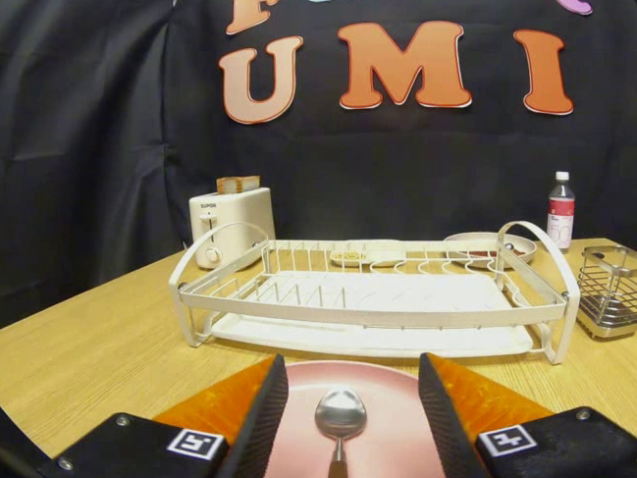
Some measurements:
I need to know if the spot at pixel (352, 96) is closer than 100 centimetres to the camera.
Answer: Yes
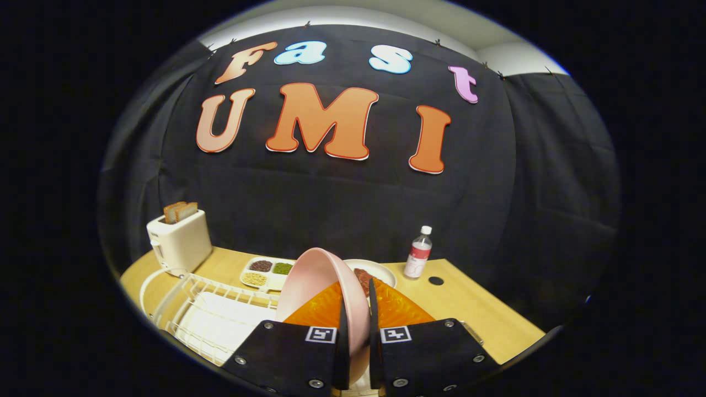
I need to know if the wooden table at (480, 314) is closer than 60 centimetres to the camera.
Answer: Yes
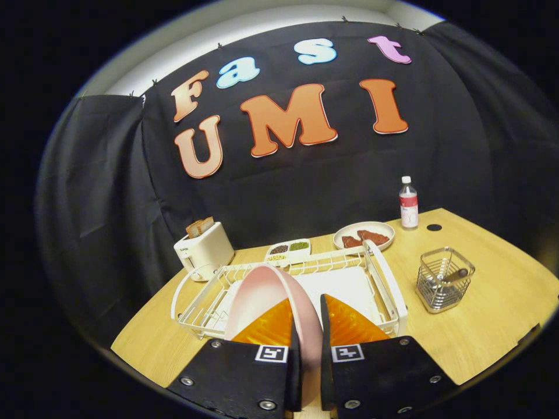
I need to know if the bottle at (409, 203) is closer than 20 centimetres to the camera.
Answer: No
